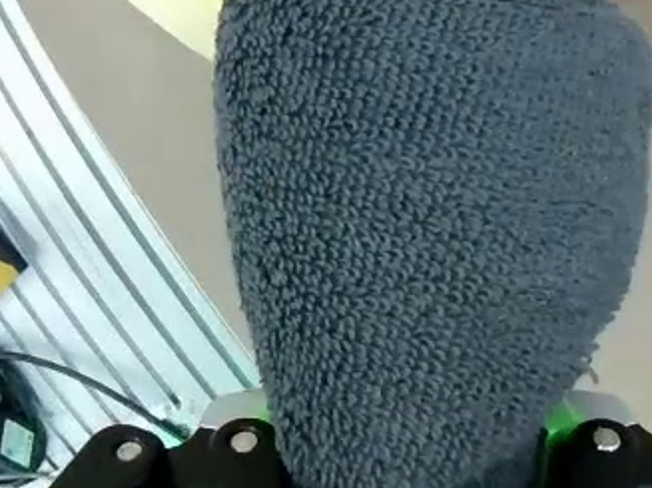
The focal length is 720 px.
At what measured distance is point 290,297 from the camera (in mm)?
102

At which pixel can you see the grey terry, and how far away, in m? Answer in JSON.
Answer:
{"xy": [429, 224], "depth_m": 0.097}

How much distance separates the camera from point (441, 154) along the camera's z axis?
0.312ft

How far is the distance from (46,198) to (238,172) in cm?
45.0

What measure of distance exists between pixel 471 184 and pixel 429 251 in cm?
1.1

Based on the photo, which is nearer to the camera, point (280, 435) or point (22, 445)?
point (280, 435)

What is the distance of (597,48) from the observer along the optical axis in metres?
0.099

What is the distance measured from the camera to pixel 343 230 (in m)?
0.098

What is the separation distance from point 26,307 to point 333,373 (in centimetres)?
49.9

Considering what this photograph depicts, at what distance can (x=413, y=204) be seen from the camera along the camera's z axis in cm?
9.6

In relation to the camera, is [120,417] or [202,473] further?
[120,417]

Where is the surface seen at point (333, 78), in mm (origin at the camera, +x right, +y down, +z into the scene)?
(1, -22, 94)

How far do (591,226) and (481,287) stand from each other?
20 millimetres

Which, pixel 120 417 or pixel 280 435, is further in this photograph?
pixel 120 417

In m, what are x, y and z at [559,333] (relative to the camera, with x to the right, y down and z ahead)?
(0.035, 0.014, 0.104)

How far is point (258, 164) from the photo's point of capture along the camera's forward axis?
100 millimetres

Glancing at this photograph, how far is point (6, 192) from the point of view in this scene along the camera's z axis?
51.0 cm

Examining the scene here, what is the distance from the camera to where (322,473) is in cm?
10.6
